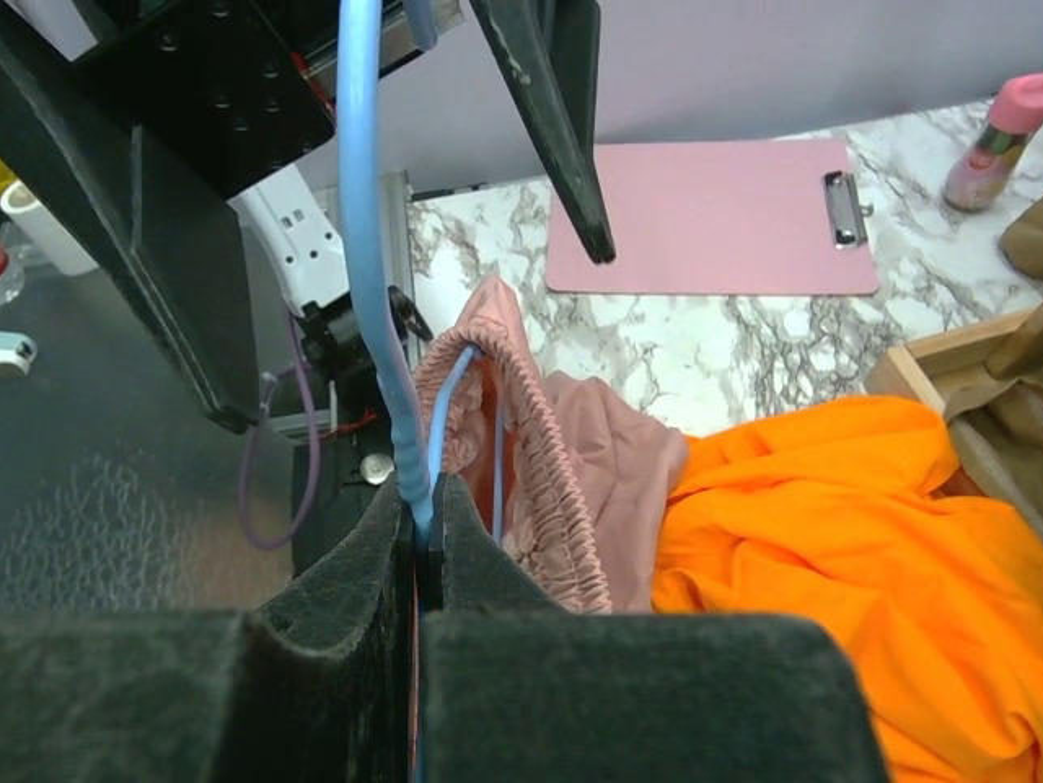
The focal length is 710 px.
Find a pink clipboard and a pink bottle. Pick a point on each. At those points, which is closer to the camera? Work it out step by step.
Pink clipboard: pixel (721, 204), depth ≈ 73.5 cm
Pink bottle: pixel (1027, 97), depth ≈ 59.0 cm
Comparison: 59.0 < 73.5
Closer: pink bottle
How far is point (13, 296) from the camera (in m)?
0.803
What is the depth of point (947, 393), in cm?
57.5
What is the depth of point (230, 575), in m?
0.594
